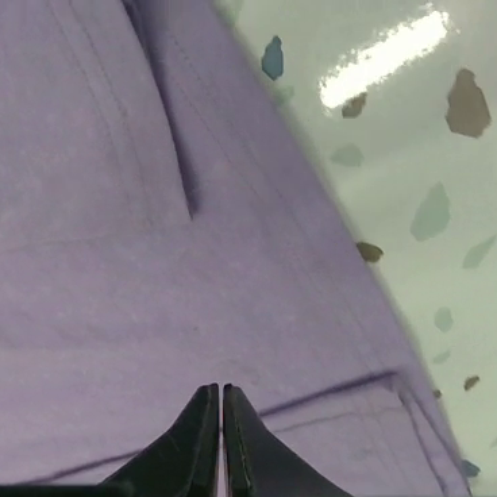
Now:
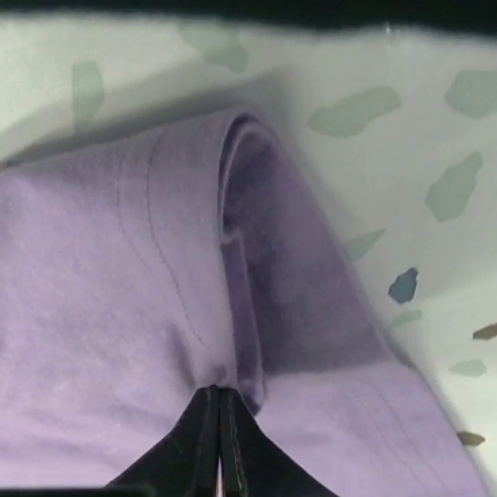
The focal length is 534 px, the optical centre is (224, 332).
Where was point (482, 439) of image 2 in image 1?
[380, 252]
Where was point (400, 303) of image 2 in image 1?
[273, 78]
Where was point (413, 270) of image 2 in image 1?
[277, 39]
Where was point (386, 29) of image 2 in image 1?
out of view
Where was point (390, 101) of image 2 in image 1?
out of view
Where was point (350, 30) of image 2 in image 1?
out of view
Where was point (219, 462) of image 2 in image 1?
on the gripper
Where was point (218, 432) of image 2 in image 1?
on the gripper
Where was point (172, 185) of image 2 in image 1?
out of view
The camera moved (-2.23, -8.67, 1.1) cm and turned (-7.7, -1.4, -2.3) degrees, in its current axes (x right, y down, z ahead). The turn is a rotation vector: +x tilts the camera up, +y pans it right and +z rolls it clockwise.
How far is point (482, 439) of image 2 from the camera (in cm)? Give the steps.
In image 1: (380, 252)
Lens distortion: small
Without the rotation = (380, 252) rotated by (7.7, 1.4, 2.3) degrees = (404, 183)
Parallax in y = 183 - 439 = -256 px
Pixels from centre = 183 - 332 = -149 px
Depth = (focal length * move down - pixels from centre * move ahead) / parallax = (534 * (-8.67) - (-149) * 1.1) / (-256) = (-4629.78 - (-163.9)) / (-256) = -4465.88 / (-256) = 17.4 cm
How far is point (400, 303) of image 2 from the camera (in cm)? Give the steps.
In image 1: (273, 78)
Lens distortion: small
Without the rotation = (273, 78) rotated by (7.7, 1.4, 2.3) degrees = (303, -15)
Parallax in y = -15 - 303 = -318 px
Pixels from centre = -15 - 332 = -347 px
Depth = (focal length * move down - pixels from centre * move ahead) / parallax = (534 * (-8.67) - (-347) * 1.1) / (-318) = (-4629.78 - (-381.7)) / (-318) = -4248.08 / (-318) = 13.4 cm
